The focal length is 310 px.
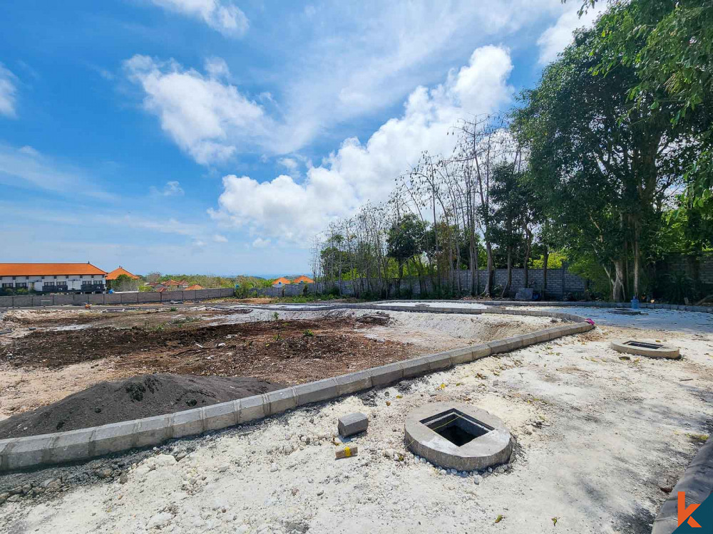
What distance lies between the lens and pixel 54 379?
5211 millimetres

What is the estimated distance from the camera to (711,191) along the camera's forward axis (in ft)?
13.3

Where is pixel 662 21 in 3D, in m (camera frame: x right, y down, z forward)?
(3.54, -2.84, 3.63)

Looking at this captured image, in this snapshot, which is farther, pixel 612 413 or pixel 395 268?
pixel 395 268

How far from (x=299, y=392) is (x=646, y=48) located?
235 inches

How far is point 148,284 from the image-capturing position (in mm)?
44094

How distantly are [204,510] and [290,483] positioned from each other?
488mm

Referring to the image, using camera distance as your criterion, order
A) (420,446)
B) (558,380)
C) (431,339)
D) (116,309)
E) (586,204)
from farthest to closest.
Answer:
(116,309) → (586,204) → (431,339) → (558,380) → (420,446)

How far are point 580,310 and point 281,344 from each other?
864 cm

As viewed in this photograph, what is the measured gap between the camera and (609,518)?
162 centimetres

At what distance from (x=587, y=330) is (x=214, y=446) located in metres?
6.81

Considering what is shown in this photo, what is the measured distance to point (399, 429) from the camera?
8.52 ft

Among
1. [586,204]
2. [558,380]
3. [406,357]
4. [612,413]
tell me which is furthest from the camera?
[586,204]

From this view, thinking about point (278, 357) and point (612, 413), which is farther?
point (278, 357)

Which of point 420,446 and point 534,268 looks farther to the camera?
point 534,268

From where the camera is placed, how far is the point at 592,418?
269cm

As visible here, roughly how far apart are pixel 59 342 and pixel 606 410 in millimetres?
12074

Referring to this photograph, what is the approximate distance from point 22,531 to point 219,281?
138 ft

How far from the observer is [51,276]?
38.5 metres

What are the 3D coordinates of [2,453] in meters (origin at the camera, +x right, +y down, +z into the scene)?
(-2.40, 1.27, 2.13)

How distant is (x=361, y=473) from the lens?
2053 mm

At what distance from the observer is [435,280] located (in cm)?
1811

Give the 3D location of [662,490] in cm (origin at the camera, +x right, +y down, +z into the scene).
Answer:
(175, 128, 180)
